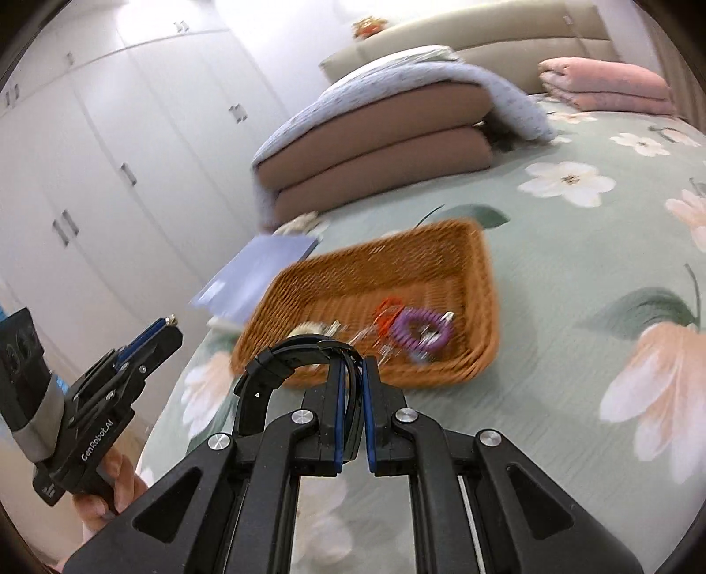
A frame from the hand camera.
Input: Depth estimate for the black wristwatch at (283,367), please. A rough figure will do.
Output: 5 in
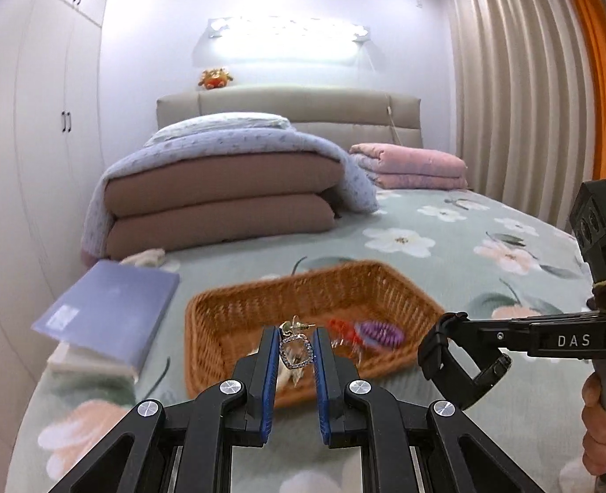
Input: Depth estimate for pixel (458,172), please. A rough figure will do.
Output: 53 in
